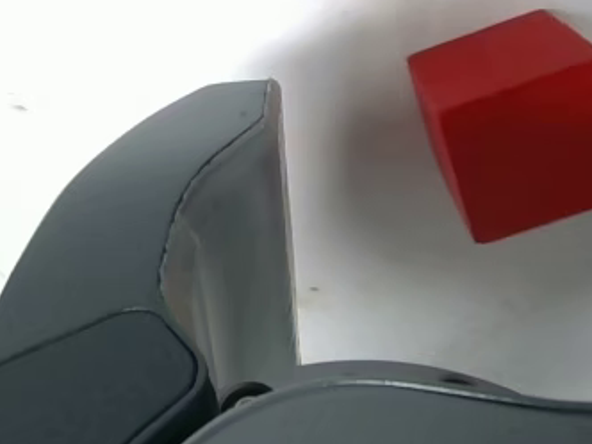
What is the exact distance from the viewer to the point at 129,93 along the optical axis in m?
0.195

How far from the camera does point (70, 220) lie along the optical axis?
0.089 metres

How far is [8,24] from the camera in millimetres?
182

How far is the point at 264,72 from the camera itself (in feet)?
0.637

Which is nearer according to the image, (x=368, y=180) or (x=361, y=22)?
(x=361, y=22)

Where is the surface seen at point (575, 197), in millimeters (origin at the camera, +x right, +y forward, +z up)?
(70, 177, 7)

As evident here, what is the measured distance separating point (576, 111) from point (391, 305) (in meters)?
0.099

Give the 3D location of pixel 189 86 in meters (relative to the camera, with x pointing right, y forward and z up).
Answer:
(-0.030, 0.195, 0.039)

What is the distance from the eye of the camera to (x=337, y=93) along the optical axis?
0.199 m

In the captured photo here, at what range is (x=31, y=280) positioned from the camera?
8.2 cm

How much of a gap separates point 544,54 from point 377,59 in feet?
0.153

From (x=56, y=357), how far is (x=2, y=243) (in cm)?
16.2

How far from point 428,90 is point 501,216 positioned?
0.037 metres

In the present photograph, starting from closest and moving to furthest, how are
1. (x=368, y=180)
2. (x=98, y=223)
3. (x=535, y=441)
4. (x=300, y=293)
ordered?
(x=535, y=441) < (x=98, y=223) < (x=368, y=180) < (x=300, y=293)

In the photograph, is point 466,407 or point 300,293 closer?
point 466,407

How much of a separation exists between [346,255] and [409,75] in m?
0.063

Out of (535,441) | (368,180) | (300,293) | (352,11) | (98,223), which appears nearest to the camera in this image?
(535,441)

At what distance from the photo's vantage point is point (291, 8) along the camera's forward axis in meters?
0.185

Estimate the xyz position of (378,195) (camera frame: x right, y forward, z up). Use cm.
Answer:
(2.6, 21.7, 0.9)

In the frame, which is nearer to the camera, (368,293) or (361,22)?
(361,22)

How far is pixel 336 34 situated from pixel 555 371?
15.1 cm

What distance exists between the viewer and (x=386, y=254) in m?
0.229

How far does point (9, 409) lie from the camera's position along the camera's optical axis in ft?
0.224
